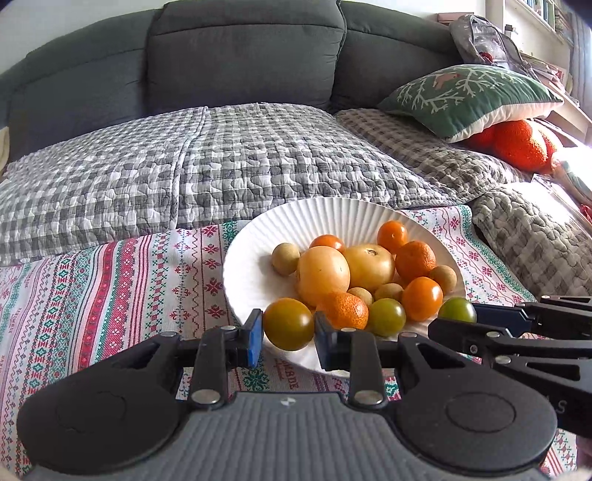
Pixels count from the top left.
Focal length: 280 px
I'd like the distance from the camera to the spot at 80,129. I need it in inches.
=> It's about 23 inches away.
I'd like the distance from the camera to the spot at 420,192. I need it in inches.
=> It's about 13 inches away.
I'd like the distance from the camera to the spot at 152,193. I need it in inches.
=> It's about 12 inches away.
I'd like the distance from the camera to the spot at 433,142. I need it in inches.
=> It's about 19 inches away.
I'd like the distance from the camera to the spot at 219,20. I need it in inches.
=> It's about 22 inches away.
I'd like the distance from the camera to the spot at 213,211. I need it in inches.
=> It's about 13 inches away.
